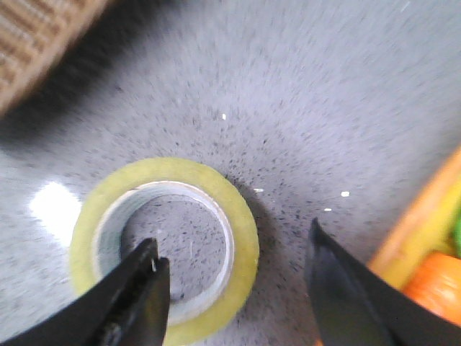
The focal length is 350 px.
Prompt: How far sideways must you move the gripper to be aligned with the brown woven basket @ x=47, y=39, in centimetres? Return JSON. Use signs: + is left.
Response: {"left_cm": 10.7}

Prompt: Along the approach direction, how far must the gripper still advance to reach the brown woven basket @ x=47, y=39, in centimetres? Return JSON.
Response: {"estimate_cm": 11.8}

